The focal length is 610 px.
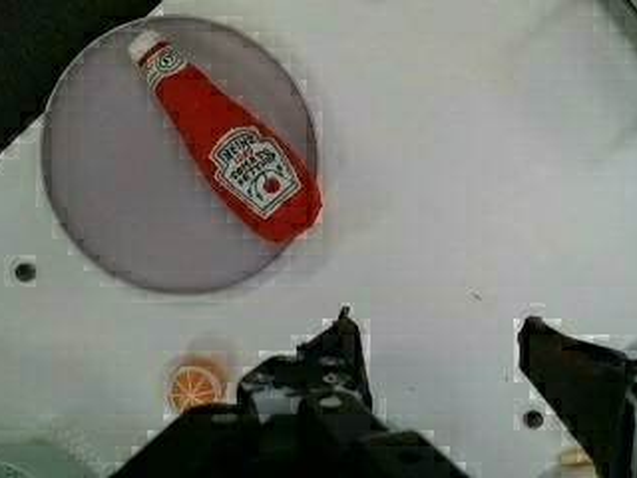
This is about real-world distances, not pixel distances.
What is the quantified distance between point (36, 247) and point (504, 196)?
16.48 inches

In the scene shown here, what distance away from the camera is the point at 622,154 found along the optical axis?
0.550 meters

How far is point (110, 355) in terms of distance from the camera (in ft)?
1.803

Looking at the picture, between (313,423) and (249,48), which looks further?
(249,48)

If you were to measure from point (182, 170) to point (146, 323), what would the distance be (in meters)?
0.140

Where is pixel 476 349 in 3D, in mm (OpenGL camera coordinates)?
(143, -100, -555)

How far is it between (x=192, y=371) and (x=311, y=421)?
1.527 ft

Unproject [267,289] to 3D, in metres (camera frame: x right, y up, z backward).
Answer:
(-0.045, -0.045, -0.548)

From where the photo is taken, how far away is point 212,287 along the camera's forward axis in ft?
1.785

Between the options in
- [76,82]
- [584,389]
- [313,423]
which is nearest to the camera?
[313,423]

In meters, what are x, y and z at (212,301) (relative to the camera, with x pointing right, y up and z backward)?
(-0.095, -0.056, -0.548)

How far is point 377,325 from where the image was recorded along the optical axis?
55.3cm

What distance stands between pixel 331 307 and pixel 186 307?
130mm

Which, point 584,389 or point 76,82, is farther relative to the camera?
point 76,82

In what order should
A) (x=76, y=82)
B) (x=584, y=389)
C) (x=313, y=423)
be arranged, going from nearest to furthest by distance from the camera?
(x=313, y=423)
(x=584, y=389)
(x=76, y=82)

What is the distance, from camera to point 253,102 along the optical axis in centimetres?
53.3

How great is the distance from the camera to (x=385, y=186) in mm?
552

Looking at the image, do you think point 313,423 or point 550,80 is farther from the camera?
point 550,80

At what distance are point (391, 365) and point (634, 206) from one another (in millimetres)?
262

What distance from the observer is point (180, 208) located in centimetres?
53.7

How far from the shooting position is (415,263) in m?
0.558

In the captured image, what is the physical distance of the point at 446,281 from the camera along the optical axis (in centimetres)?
55.8

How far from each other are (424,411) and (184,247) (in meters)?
0.258
